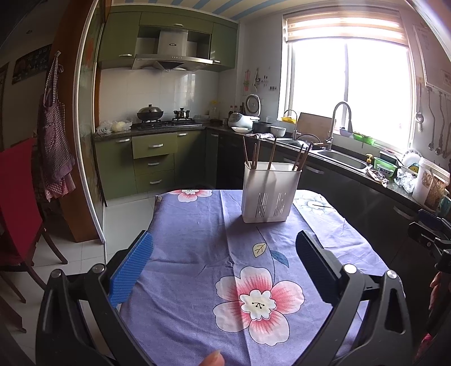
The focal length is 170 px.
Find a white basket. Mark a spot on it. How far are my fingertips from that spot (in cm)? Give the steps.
Where the fingertips would meet: at (223, 229), depth ≈ 13.1 cm
White basket: at (268, 191), depth ≈ 43.0 cm
Forward = object depth - fingertip depth = 43.0 - 13.1 = 29.9 cm
Right of the fingertips ≈ 11.2 cm
Down from the fingertips ≈ -1.7 cm
Distance = sqrt(forward^2 + right^2 + down^2) = sqrt(29.9^2 + 11.2^2 + (-1.7)^2) = 32.0 cm
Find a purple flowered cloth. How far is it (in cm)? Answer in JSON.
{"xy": [221, 282], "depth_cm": 29.1}
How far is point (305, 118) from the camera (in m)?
1.487
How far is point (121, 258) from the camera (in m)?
0.076
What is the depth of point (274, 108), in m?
1.783
